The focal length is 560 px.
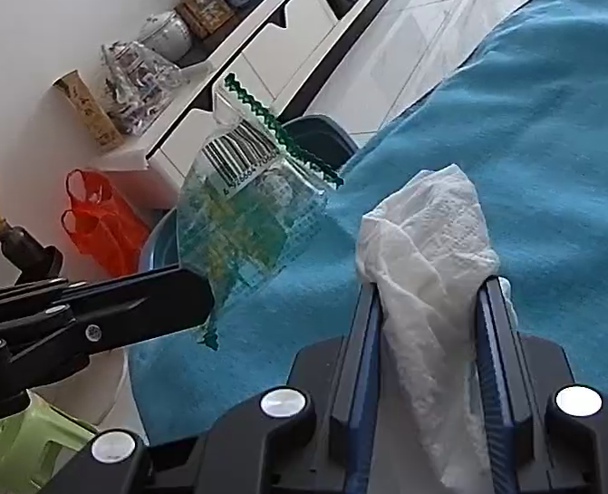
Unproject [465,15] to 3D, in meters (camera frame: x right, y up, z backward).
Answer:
(0.556, 0.818, -1.789)

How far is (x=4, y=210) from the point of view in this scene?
4.982 ft

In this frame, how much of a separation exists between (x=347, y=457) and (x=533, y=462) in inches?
1.06

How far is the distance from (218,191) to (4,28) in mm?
1696

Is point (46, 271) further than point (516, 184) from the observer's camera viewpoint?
Yes

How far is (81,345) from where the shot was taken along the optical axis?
0.493 feet

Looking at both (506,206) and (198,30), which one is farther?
(198,30)

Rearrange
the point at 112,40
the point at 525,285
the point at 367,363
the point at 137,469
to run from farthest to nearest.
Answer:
the point at 112,40 → the point at 525,285 → the point at 367,363 → the point at 137,469

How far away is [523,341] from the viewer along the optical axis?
0.312ft

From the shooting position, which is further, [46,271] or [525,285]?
[46,271]

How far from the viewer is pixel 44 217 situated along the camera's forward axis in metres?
1.611

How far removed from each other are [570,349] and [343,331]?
0.079 metres

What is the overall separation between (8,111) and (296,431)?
1.744 metres

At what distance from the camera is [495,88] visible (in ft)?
0.770

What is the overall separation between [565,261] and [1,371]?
0.168 m

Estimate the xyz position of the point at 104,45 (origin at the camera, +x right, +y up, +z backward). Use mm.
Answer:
(-695, 633, -1696)

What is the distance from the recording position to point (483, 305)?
105mm

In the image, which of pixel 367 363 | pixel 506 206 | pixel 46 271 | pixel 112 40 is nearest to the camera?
pixel 367 363

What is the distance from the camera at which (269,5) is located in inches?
70.13

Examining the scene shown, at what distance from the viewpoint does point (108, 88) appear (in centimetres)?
169.8

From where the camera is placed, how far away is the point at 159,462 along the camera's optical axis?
84mm

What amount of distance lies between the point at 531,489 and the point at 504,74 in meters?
0.213

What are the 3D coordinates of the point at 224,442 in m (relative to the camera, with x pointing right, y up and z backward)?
(-0.013, -0.029, -0.079)
